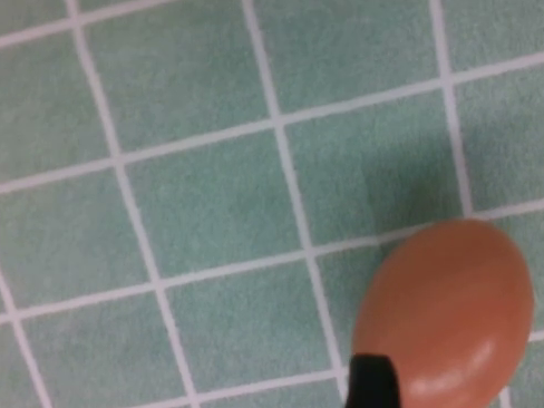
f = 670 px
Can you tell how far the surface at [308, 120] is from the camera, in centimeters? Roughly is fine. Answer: Roughly 21 centimeters.
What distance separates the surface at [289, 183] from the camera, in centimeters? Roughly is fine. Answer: The camera is 22 centimeters from the surface at [289, 183].
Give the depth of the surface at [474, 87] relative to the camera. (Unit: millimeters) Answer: It's 201 millimeters away.
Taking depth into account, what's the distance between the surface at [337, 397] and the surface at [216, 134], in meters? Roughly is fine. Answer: That's roughly 0.10 meters.
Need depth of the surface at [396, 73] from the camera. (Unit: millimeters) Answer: I'd say 204 millimeters.
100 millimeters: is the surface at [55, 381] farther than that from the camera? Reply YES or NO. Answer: YES
